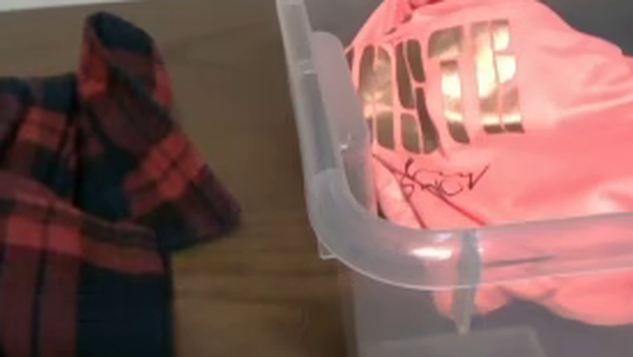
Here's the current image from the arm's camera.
> Who's farther from the camera here, pixel 141,346 or pixel 537,245?
[A] pixel 141,346 [B] pixel 537,245
[A]
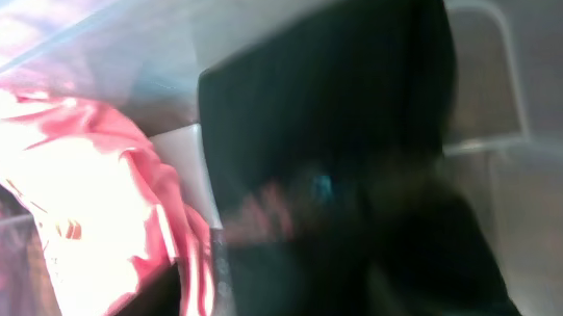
> Who's farther from the camera here, pixel 83,147 or pixel 505,133?
[A] pixel 505,133 [B] pixel 83,147
[B]
